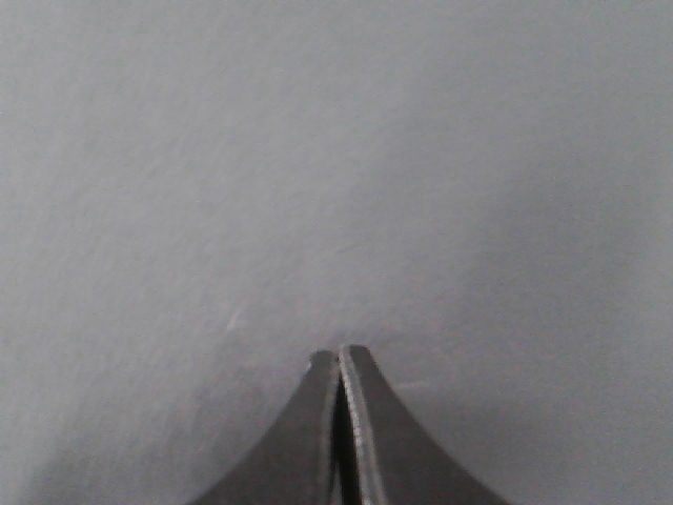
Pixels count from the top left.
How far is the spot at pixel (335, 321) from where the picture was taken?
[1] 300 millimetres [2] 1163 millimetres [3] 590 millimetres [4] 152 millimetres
[4]
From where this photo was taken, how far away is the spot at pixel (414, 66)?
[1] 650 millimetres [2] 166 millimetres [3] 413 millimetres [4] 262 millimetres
[2]
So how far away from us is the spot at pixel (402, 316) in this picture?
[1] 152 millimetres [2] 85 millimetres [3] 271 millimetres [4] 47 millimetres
[1]
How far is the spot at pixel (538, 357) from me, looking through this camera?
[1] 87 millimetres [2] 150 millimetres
[2]
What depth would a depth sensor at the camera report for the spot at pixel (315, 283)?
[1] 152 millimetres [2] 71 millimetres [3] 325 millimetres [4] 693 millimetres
[1]
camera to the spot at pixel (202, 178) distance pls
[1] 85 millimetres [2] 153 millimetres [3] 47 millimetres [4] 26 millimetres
[2]
